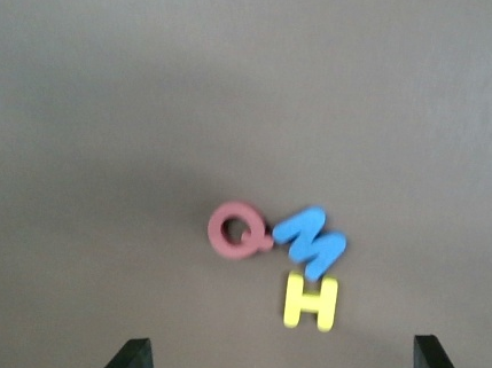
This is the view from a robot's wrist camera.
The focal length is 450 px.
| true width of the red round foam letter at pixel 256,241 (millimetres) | 34 |
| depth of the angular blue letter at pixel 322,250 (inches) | 10.0 |
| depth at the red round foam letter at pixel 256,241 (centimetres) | 25.4 |
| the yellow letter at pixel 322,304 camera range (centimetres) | 26.2 |
